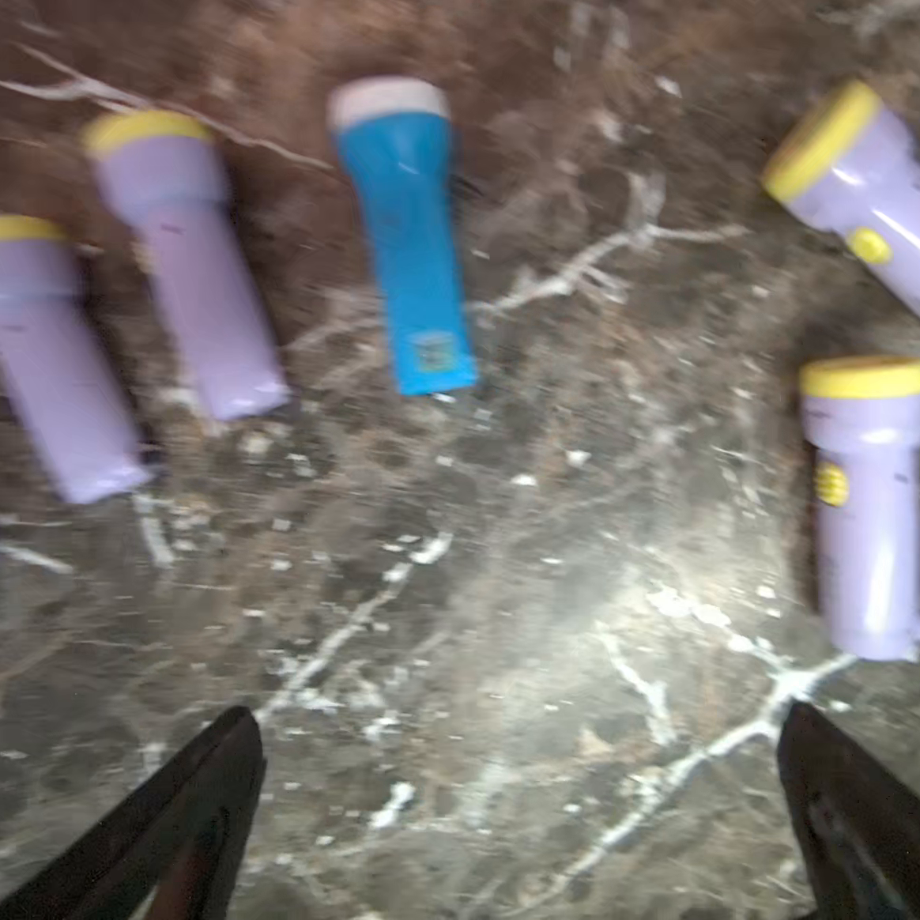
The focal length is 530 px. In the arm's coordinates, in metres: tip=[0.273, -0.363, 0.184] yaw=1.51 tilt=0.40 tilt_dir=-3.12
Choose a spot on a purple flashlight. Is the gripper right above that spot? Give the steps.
Purple flashlight: pixel (2, 259)
Going straight down, the gripper lands at: (527, 513)
Error right in the picture ≈ -0.222 m
Error up in the picture ≈ 0.111 m
Picture right, in the arm's axes = (cos(yaw), sin(yaw)) = (cos(1.51), sin(1.51)) = (0.061, 0.998)
Picture up, in the arm's axes = (-sin(yaw), cos(yaw)) = (-0.998, 0.061)
Move = error right × picture right + error up × picture up = -0.222 × (0.061, 0.998) + 0.111 × (-0.998, 0.061) = (-0.124, -0.215) m
Goal = tip + move = (0.273, -0.363) + (-0.124, -0.215) = (0.149, -0.578) m
Distance to move = √((-0.124)² + (-0.215)²) = 0.248 m
Lined up (within 0.02 m)? 0.248 ≥ 0.02, so no
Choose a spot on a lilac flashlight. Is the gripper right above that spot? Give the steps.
Lilac flashlight: pixel (867, 397)
Going straight down, the gripper lands at: (527, 513)
Error right in the picture ≈ 0.136 m
Error up in the picture ≈ 0.053 m
Picture right, in the arm's axes = (cos(yaw), sin(yaw)) = (cos(1.51), sin(1.51)) = (0.061, 0.998)
Picture up, in the arm's axes = (-sin(yaw), cos(yaw)) = (-0.998, 0.061)
Move = error right × picture right + error up × picture up = 0.136 × (0.061, 0.998) + 0.053 × (-0.998, 0.061) = (-0.045, 0.139) m
Goal = tip + move = (0.273, -0.363) + (-0.045, 0.139) = (0.228, -0.224) m
Distance to move = √((-0.045)² + 0.139²) = 0.146 m
Lined up (within 0.02 m)? 0.146 ≥ 0.02, so no
